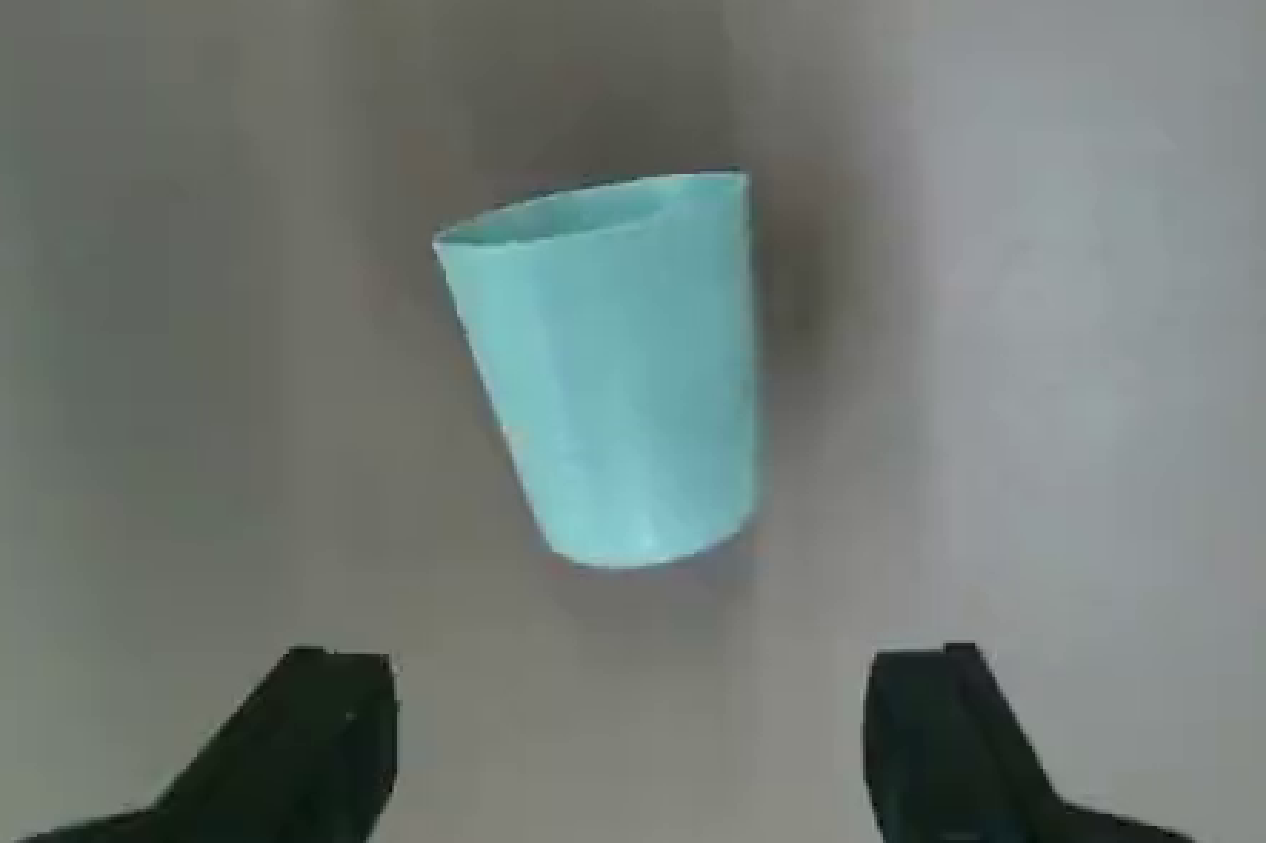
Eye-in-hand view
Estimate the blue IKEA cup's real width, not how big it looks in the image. 6.3 cm
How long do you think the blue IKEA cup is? 9.2 cm
